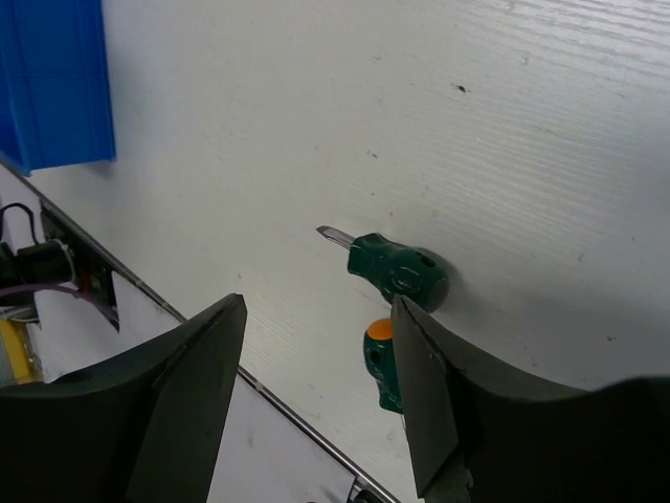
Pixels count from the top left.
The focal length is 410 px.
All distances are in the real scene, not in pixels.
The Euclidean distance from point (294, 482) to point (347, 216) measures 292 millimeters.
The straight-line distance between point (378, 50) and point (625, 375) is 205 millimeters.
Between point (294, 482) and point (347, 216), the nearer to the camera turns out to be point (347, 216).
